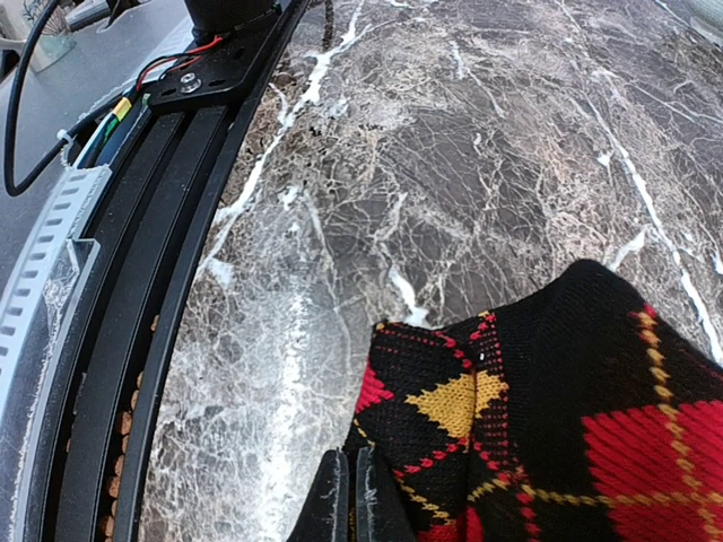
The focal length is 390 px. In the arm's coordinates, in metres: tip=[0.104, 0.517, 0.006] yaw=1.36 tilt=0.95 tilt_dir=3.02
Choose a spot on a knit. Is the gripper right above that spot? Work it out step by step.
Knit: pixel (554, 417)
Going straight down, the gripper lands at: (352, 467)
Gap right in the image ≈ 0.047 m
Gap up in the image ≈ 0.007 m
Image right, in the arm's axes = (cos(yaw), sin(yaw)) = (cos(1.36), sin(1.36)) = (0.209, 0.978)
Image up, in the arm's axes = (-sin(yaw), cos(yaw)) = (-0.978, 0.209)
Move = gap right × image right + gap up × image up = 0.047 × (0.209, 0.978) + 0.007 × (-0.978, 0.209) = (0.003, 0.047) m
Target = tip + move = (0.104, 0.517) + (0.003, 0.047) = (0.107, 0.564) m
Distance to move = √(0.003² + 0.047²) = 0.047 m
Lined up (within 0.02 m)? 0.047 ≥ 0.02, so no
